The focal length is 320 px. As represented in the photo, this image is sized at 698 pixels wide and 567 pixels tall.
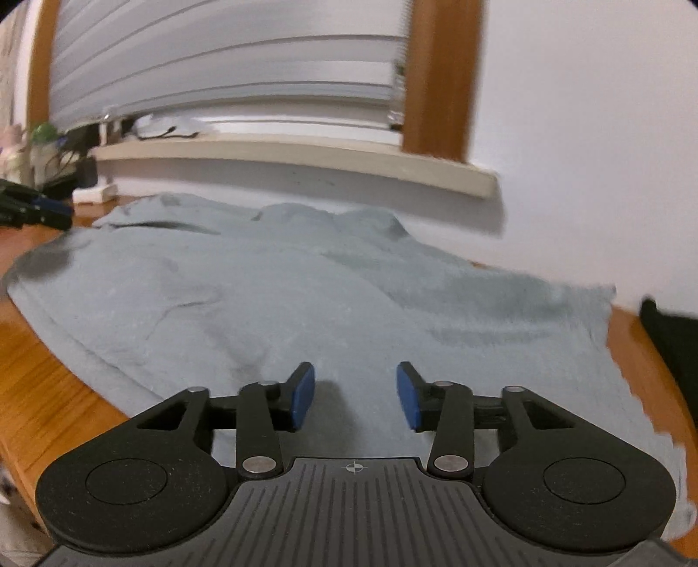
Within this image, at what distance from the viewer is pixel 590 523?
0.115 ft

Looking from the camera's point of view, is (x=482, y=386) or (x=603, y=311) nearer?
(x=482, y=386)

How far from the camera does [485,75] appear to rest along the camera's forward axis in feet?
0.871

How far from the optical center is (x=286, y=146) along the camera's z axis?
0.351 metres

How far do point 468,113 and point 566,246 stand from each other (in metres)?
0.185

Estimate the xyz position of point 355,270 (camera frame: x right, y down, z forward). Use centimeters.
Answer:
(-0.2, -2.1, 27.6)

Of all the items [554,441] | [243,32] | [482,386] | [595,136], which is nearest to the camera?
[554,441]

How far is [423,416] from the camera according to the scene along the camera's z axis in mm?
95

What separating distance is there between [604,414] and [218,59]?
2.332ft

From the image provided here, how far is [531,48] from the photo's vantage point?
23.1cm

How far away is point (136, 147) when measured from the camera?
0.437 metres

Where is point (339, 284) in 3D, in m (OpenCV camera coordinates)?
(-0.014, -0.009, 0.249)

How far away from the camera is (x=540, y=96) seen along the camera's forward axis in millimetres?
254

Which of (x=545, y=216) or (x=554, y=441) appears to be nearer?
(x=554, y=441)

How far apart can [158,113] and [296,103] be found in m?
0.338

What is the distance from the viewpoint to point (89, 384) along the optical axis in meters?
0.140

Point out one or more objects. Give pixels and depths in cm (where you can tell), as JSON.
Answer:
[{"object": "shirt", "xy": [306, 305]}, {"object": "windowsill", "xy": [306, 162], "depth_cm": 35.0}]

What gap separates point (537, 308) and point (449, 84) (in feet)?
0.782
